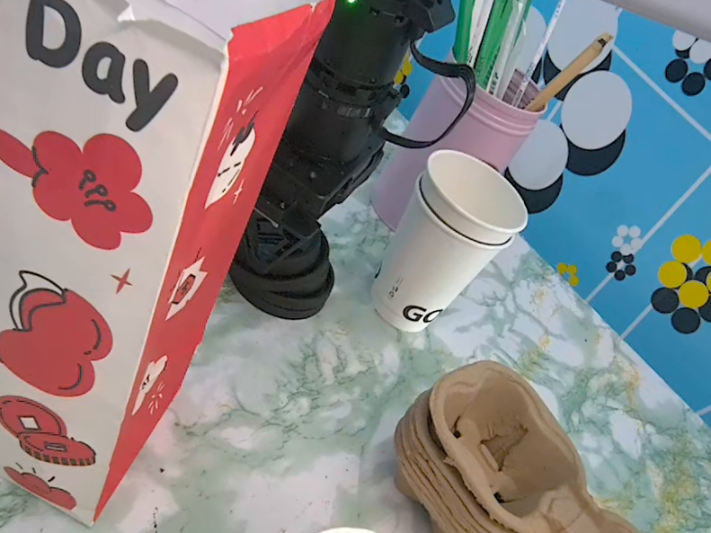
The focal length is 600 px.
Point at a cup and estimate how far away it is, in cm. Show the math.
Pixel: (461, 220)
Endpoints: (398, 224), (483, 266)
Span in pixels = √((483 - 398)² + (266 - 224)²) = 95 px
Actual span ≈ 7.1 cm
Depth = focal length × actual span / span in pixels = 600 × 7.1 / 95 = 44.8 cm
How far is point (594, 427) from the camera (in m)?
0.548
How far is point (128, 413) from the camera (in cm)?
27.1
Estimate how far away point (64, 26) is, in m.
0.158
